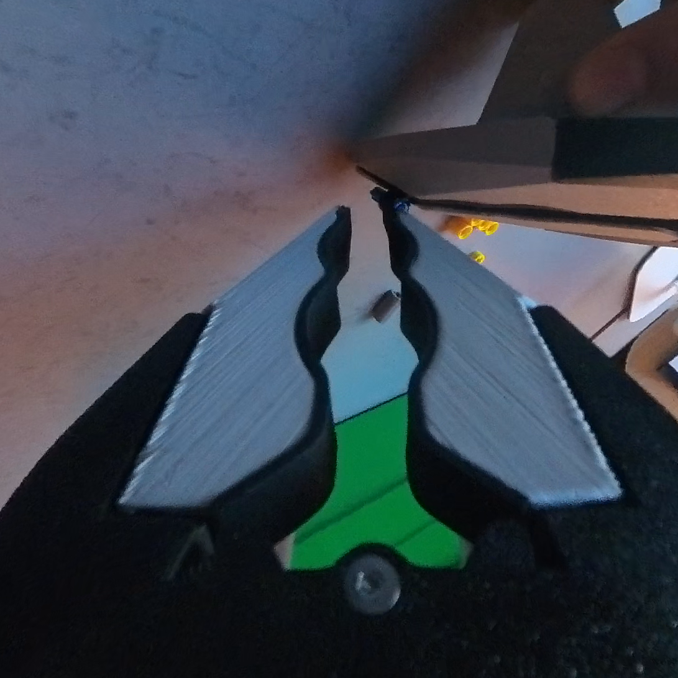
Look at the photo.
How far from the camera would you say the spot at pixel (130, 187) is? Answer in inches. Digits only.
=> 5.0
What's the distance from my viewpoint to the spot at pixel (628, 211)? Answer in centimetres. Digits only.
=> 12.1
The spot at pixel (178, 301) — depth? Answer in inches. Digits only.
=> 6.6
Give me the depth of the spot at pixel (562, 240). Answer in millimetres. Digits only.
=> 291
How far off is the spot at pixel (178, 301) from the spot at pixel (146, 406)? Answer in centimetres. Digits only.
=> 9.3
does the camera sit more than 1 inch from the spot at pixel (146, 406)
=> Yes
